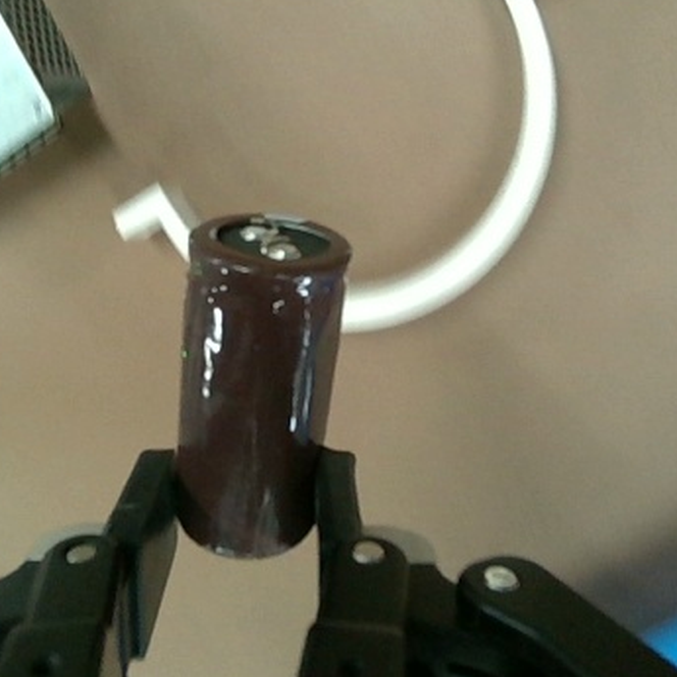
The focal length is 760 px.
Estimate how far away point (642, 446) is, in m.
0.28
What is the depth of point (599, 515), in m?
0.29
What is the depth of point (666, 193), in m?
0.27
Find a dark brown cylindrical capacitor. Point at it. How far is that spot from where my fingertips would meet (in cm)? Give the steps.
Where the fingertips would meet: pixel (243, 521), depth ≈ 16.4 cm
Dark brown cylindrical capacitor: pixel (265, 299), depth ≈ 13.8 cm
Ahead = object depth − fingertip depth = 13.8 − 16.4 = -2.6 cm
Right of the fingertips ≈ 0.6 cm
Down from the fingertips ≈ -5.0 cm
Total distance = √(ahead² + right² + down²) = √((-2.6)² + 0.6² + (-5.0)²) = 5.7 cm
